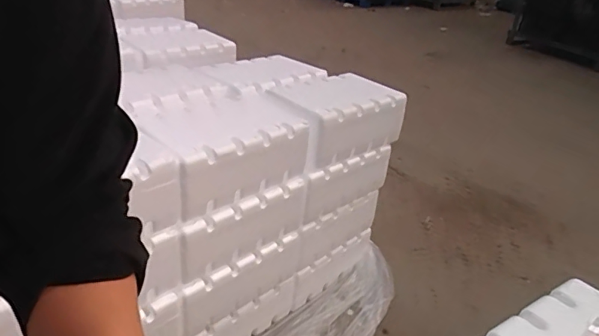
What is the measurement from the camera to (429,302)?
1.51 meters

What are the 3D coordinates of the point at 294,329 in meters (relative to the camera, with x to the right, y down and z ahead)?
(-0.015, 0.467, 1.391)

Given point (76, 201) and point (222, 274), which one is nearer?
point (76, 201)

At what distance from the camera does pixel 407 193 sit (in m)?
2.04

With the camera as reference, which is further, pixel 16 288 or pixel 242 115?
pixel 242 115

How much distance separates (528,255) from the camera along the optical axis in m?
1.78

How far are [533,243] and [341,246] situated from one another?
34.10 inches

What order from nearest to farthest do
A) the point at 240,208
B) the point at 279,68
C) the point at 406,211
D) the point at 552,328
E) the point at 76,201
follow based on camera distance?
the point at 76,201
the point at 552,328
the point at 240,208
the point at 279,68
the point at 406,211

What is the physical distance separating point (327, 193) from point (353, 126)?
0.660 ft

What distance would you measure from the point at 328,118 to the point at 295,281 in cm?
49.6

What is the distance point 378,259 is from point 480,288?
0.34m

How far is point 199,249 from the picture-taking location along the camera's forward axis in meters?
1.09

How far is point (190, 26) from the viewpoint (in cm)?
179.7

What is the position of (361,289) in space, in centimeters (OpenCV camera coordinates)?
(20.0, 39.0, 153.4)

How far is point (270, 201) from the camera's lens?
119.5 centimetres

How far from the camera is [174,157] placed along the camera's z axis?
3.198ft

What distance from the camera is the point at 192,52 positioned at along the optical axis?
5.435 feet

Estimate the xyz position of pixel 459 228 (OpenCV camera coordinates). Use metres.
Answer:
(0.625, 0.235, 1.861)

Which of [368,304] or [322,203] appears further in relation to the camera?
[368,304]

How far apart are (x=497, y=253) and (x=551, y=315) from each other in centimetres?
118.2

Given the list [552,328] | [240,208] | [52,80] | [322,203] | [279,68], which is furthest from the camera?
[279,68]

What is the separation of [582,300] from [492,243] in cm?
118.7

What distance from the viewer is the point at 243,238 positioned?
1175mm
